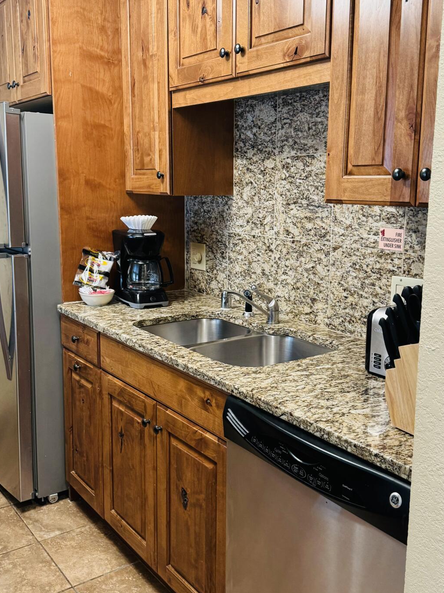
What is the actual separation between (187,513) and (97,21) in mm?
2032

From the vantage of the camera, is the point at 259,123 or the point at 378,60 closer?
the point at 378,60

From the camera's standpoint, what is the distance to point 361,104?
5.15 ft

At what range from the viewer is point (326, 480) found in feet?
4.36

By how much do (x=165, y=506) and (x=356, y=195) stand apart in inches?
47.3

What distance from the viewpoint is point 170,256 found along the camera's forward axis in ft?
9.70

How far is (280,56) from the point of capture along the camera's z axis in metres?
1.80

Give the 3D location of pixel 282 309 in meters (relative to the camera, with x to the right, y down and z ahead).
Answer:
(0.24, 0.05, 2.43)

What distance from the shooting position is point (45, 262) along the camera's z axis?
2.64m

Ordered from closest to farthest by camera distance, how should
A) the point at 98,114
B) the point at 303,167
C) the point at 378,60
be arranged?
the point at 378,60
the point at 303,167
the point at 98,114

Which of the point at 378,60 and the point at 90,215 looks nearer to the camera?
the point at 378,60

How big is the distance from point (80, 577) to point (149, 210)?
1.59 meters

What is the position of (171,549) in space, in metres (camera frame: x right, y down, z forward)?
(-0.17, 0.85, 2.07)

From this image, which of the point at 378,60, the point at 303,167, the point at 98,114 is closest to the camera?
the point at 378,60

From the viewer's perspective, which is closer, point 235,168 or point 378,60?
point 378,60

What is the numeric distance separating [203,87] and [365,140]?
0.85 m

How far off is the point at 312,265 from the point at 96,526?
1.46 meters

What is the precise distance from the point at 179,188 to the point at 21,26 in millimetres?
1126

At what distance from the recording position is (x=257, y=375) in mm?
1723

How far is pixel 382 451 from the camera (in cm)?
122

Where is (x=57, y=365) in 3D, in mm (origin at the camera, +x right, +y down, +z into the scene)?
(-743, 310, 2771)

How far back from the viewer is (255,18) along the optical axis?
189 cm

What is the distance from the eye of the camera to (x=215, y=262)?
281 centimetres
